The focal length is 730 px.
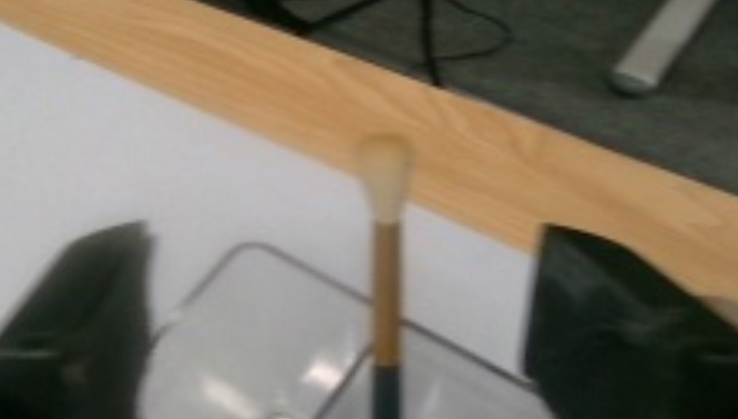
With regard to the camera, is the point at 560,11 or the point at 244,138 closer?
the point at 244,138

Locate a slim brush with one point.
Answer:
(383, 347)

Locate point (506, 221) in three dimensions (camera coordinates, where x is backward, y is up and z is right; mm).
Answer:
(-352, -6, 63)

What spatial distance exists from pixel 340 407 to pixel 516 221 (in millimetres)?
205

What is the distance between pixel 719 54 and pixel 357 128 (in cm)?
120.8

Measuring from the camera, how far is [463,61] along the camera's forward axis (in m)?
1.386

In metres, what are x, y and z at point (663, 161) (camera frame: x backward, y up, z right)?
(-1.233, 0.075, 0.463)

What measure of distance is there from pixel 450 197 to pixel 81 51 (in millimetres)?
246

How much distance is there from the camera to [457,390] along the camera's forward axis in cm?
17.2

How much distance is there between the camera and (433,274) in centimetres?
30.7

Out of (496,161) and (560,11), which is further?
(560,11)

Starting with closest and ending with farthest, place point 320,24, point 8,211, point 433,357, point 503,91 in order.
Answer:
point 433,357 < point 8,211 < point 503,91 < point 320,24

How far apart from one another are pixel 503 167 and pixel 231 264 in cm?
22.0

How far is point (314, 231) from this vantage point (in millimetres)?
319

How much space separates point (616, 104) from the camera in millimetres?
1314

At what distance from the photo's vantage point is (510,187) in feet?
1.202

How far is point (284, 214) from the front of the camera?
0.326 meters

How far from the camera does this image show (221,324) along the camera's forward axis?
186 mm
